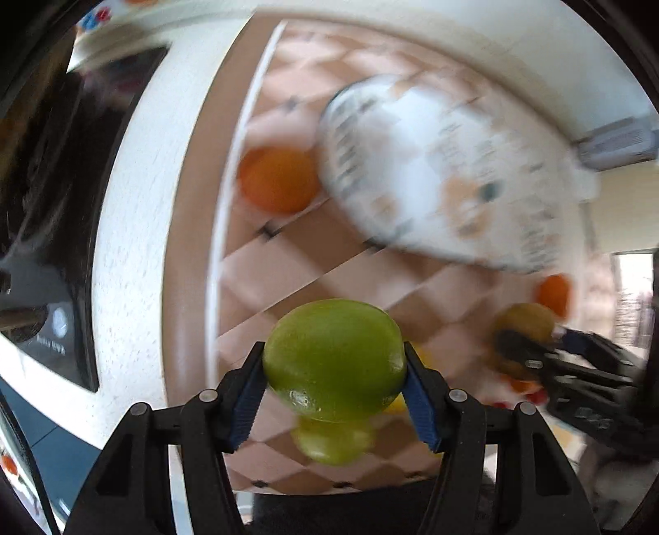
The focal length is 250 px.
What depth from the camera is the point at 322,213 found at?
189 mm

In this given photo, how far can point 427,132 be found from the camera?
0.20 metres

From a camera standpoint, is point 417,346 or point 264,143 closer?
point 264,143

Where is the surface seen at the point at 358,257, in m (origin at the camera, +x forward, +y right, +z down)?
(0.194, 0.021, -0.017)

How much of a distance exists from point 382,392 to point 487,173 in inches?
9.35

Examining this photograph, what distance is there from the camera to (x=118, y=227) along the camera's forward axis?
16.1 cm

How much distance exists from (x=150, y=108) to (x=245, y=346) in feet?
0.83

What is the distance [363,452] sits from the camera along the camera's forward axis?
153 millimetres

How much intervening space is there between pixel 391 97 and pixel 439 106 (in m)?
0.06

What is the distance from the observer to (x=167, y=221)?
170 mm

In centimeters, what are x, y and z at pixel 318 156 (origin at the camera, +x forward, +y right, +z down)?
(18.8, -1.0, -10.0)

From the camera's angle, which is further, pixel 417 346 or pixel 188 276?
pixel 417 346

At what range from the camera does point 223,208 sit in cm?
17.8

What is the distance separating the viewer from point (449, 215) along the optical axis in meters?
0.20

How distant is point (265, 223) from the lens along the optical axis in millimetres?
183

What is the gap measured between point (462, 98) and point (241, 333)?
1.124ft

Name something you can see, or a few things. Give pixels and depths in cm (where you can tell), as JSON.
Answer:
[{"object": "dark appliance", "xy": [50, 205]}, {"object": "checkered tablecloth", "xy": [288, 266], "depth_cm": 18.6}]
